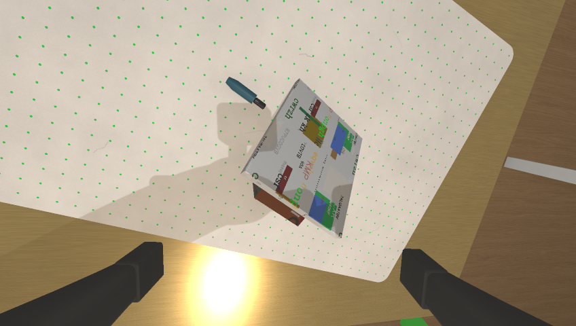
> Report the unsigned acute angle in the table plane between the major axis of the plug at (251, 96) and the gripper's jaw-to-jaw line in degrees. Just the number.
34
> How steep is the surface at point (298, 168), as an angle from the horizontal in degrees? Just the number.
41
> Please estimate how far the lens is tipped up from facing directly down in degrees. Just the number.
19
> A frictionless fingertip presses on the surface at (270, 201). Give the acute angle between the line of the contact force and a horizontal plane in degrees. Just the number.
90
